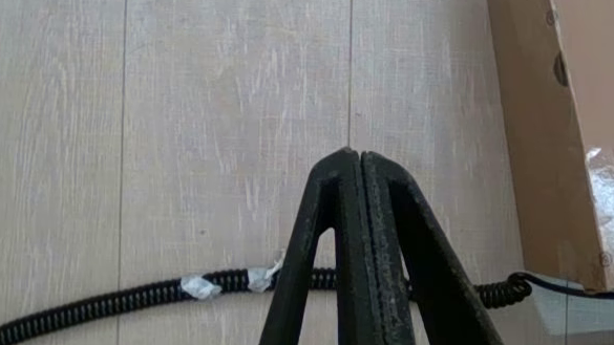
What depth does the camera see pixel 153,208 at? 62.4 cm.
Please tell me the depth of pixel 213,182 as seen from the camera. 62.5 cm.
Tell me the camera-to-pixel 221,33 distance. 62.4 cm.
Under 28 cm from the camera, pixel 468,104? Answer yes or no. No.
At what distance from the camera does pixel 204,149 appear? 62.5 cm.
